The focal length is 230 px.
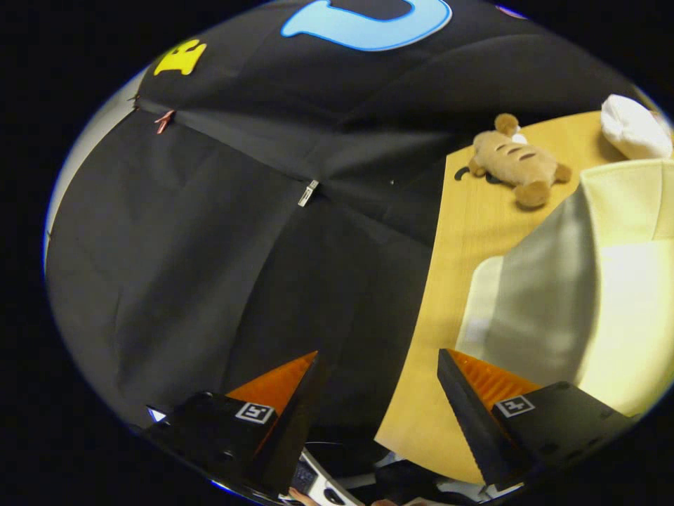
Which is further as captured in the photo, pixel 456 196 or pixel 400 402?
pixel 456 196

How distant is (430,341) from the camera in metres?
0.383

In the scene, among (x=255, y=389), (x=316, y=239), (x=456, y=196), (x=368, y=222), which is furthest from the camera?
(x=368, y=222)

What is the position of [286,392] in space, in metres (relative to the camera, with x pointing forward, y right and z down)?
(0.092, -0.029, 0.077)

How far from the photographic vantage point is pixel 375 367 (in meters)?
0.736

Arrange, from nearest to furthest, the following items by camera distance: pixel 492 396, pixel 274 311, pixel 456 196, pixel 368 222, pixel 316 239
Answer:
pixel 492 396 < pixel 456 196 < pixel 274 311 < pixel 316 239 < pixel 368 222

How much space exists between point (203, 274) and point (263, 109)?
589 mm

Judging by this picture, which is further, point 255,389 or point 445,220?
point 445,220

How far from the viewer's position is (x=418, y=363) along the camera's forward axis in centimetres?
37.9

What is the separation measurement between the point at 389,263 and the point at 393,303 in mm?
178

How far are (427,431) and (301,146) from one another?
0.913 metres

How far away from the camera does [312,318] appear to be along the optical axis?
0.698 metres

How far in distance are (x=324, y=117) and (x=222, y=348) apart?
81.7 centimetres

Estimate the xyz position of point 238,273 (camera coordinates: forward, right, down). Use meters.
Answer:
(0.632, -0.292, 0.063)

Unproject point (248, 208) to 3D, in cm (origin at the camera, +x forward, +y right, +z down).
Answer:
(68.3, -28.3, -16.0)

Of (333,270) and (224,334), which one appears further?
(333,270)

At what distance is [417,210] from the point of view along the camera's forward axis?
31.93 inches

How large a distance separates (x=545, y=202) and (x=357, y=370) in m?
0.781

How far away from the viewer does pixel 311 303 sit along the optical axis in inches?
27.93

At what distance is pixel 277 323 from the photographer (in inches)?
25.56

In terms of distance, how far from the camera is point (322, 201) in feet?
2.630

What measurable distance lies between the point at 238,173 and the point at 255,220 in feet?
0.654

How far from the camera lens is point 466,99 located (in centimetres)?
36.8
